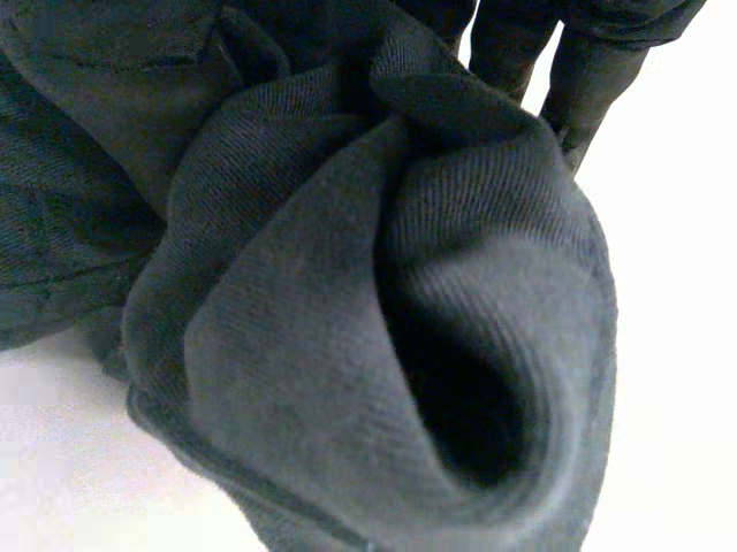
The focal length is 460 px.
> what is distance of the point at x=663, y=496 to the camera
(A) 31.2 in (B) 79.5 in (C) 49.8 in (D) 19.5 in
D
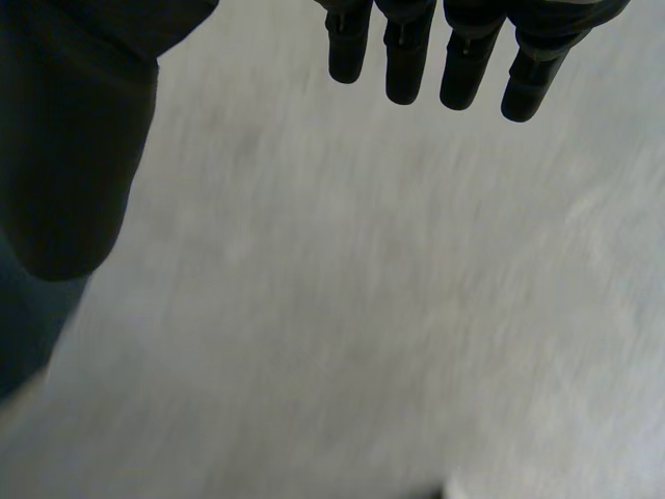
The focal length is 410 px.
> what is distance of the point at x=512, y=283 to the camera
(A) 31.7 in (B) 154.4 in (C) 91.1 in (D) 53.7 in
A
